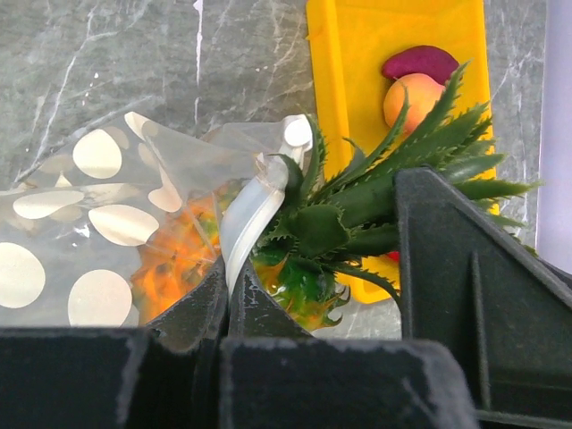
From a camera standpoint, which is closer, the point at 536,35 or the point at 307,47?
the point at 307,47

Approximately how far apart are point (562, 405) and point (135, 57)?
0.41 m

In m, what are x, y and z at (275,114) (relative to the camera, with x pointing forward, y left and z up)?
(0.450, 0.013, 0.116)

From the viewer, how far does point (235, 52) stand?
42.5cm

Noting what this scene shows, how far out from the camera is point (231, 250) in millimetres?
132

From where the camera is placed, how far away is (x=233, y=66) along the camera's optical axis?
1.393 ft

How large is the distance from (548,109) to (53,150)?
0.81m

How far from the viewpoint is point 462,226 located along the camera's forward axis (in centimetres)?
13.4

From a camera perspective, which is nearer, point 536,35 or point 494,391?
point 494,391

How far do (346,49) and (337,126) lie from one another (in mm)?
134

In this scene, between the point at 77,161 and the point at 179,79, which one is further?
the point at 179,79

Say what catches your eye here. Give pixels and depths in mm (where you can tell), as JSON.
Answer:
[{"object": "pineapple", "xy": [325, 228]}, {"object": "zipper", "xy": [254, 214], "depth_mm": 141}, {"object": "zip-top bag", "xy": [44, 241], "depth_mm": 321}]

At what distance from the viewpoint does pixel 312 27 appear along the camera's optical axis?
0.46 metres

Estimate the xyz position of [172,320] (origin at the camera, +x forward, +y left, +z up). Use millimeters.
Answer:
(82, 25, -23)

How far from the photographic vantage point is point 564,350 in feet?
0.41

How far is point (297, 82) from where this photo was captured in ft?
1.52

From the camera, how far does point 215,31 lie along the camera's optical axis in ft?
1.36

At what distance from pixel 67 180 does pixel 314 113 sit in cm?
28.6
